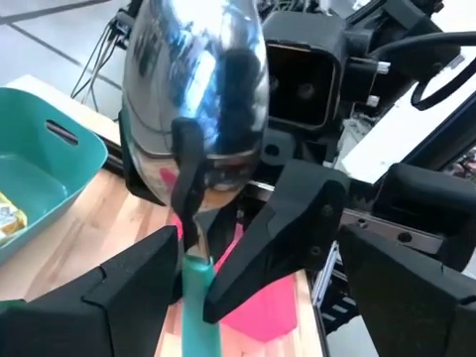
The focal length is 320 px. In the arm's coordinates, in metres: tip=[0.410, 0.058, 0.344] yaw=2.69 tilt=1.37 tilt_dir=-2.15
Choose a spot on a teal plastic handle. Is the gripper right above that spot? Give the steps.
Teal plastic handle: at (201, 332)
Where the gripper would land: (239, 261)
Offset right in the image ≈ -0.002 m
Offset up in the image ≈ -0.015 m
Image right, in the arm's axes = (cos(yaw), sin(yaw)) = (cos(2.69), sin(2.69)) = (-0.900, 0.436)
Image up, in the arm's axes = (-sin(yaw), cos(yaw)) = (-0.436, -0.900)
Move = offset right × image right + offset up × image up = -0.002 × (-0.900, 0.436) + (-0.015) × (-0.436, -0.900) = (0.008, 0.013) m
Goal = tip + move = (0.410, 0.058) + (0.008, 0.013) = (0.418, 0.071) m
Distance to move = √(0.008² + 0.013²) = 0.015 m
Lined up (within 0.02 m)? 0.015 < 0.02, so yes
